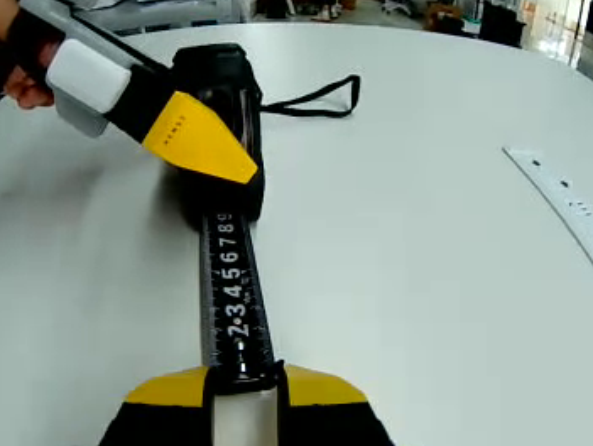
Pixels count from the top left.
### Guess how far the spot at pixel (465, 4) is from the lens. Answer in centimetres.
364.7 centimetres

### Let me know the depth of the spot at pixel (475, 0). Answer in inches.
139.1 inches

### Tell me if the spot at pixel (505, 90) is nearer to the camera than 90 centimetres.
Yes

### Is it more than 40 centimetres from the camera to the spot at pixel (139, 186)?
No

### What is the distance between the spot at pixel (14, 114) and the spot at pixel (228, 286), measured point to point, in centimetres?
37.0 centimetres

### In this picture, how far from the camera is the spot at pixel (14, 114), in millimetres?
303 millimetres

